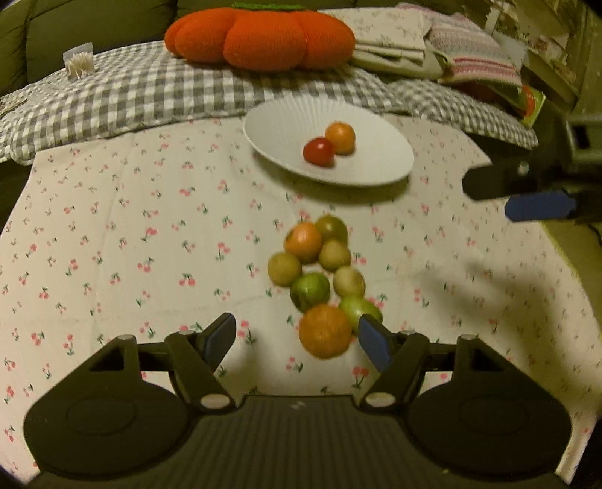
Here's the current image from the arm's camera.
1. which one closer to camera, the point at [177, 268] or the point at [154, 107]? Tell me briefly.
It's the point at [177, 268].
2. Give me the range from the camera to the point at [483, 110]. Tell me briefly.
About 546 millimeters from the camera.
3. distance camera the point at [200, 405]
Tell me briefly.
About 58 millimeters from the camera.
4. What's the distance from my viewpoint to the point at [415, 267]? Tell me briefly.
Maybe 257 millimeters.
5. I'm trying to tell which is farther from the camera, the point at [107, 184] or the point at [105, 255]. Tell me briefly.
I think the point at [107, 184].
6. What's the length of the vector from the point at [154, 107] to the point at [483, 110]? Tell me briefly.
approx 751 millimeters
7. Find the distance between the point at [415, 267] and the point at [200, 405]. Tell me briefly.
About 243 millimeters apart.
8. What is the true 3D distance from the point at [107, 184] to the point at [177, 268]? Tell me briefly.
About 168 millimeters.
